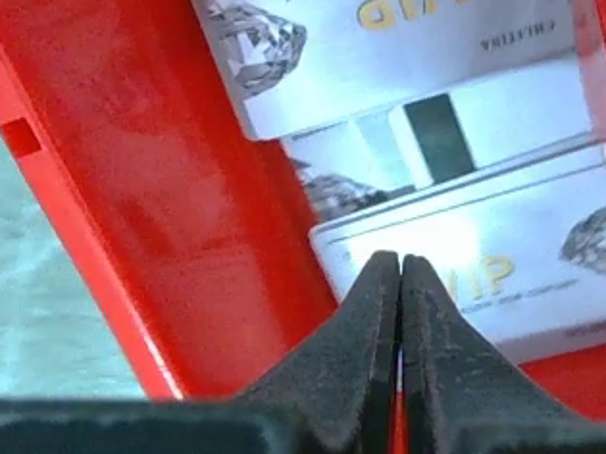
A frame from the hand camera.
Q: Looking at this photo, what's the depth of the point at <483, 106>? I need it in inches. Answer in JSON.
A: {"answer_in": 7.6}
Q: Looking at this photo, what's the depth of the point at <24, 358>? I need it in inches. Answer in JSON.
A: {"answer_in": 11.1}
Q: Looking at this photo, what's the depth of the point at <199, 139>? I need it in inches. Answer in JSON.
A: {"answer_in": 7.4}
Q: Looking at this photo, what's the depth of the point at <487, 329>? I need it in inches. Answer in JSON.
A: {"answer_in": 8.6}
